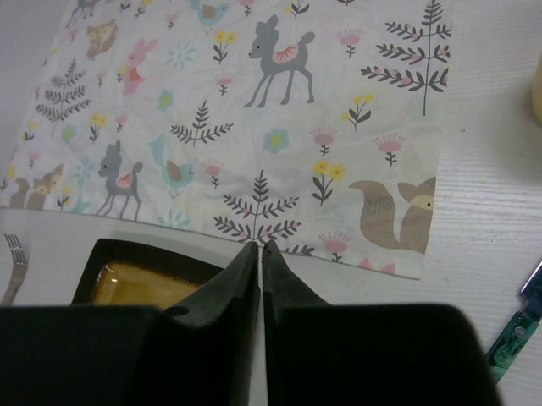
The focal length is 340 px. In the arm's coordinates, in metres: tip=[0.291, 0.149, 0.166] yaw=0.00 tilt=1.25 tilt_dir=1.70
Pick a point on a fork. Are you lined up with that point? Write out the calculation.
Fork: at (19, 258)
Spot straight below the gripper: (329, 283)
Gap right in the picture ~ -0.383 m
Gap up in the picture ~ 0.050 m
Picture right, in the arm's axes = (cos(yaw), sin(yaw)) = (cos(0.00), sin(0.00)) = (1.000, 0.000)
Picture up, in the arm's axes = (-sin(yaw), cos(yaw)) = (0.000, 1.000)
Move = gap right * picture right + gap up * picture up = -0.383 * (1.000, 0.000) + 0.050 * (0.000, 1.000) = (-0.383, 0.050) m
New position = tip + move = (0.291, 0.149) + (-0.383, 0.050) = (-0.092, 0.199) m
Length of the move = sqrt((-0.383)**2 + 0.050**2) = 0.386 m
Lined up (within 0.02 m)? 0.386 >= 0.02, so no
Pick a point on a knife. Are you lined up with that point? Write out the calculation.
Knife: at (522, 325)
Spot straight below the gripper: (329, 283)
Gap right in the picture ~ 0.125 m
Gap up in the picture ~ -0.034 m
Picture right, in the arm's axes = (cos(yaw), sin(yaw)) = (cos(0.00), sin(0.00)) = (1.000, 0.000)
Picture up, in the arm's axes = (-sin(yaw), cos(yaw)) = (0.000, 1.000)
Move = gap right * picture right + gap up * picture up = 0.125 * (1.000, 0.000) + (-0.034) * (0.000, 1.000) = (0.125, -0.034) m
New position = tip + move = (0.291, 0.149) + (0.125, -0.034) = (0.416, 0.115) m
Length of the move = sqrt(0.125**2 + (-0.034)**2) = 0.130 m
Lined up (within 0.02 m)? 0.130 >= 0.02, so no
